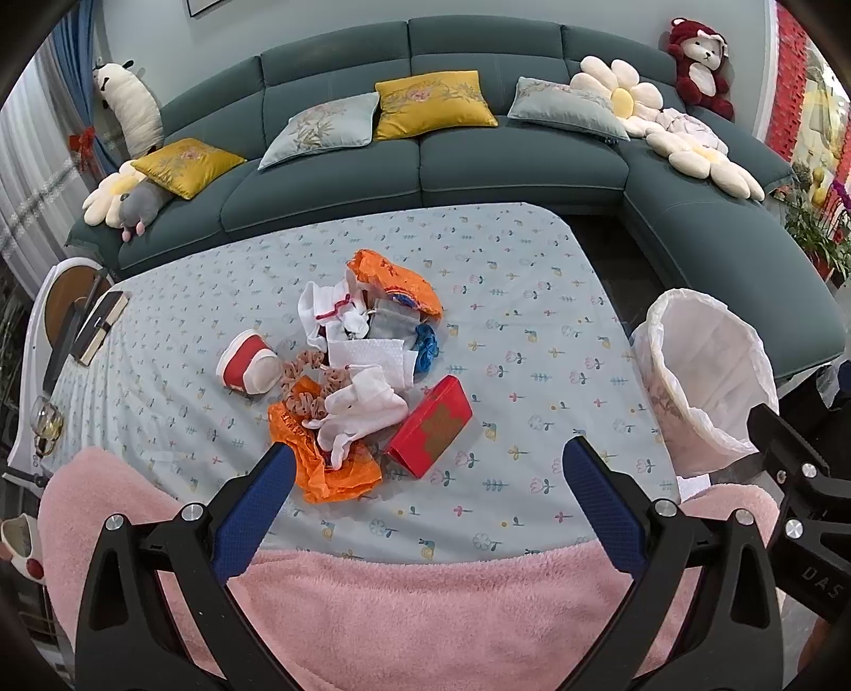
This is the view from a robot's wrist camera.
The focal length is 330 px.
Need the farther of the pink fluffy blanket near <403, 611> and the teal sofa near <425, 159> from the camera.

the teal sofa

Along the viewing direction, how far away is the light blue flowered cloth near <532, 318>?

40.9 cm

Tell me which of the red-and-white paper cup near <247, 364> and the flat red box near <431, 425> is more distant from the lens.

the red-and-white paper cup

I need the length of the flat red box near <431, 425>.

9.5 cm

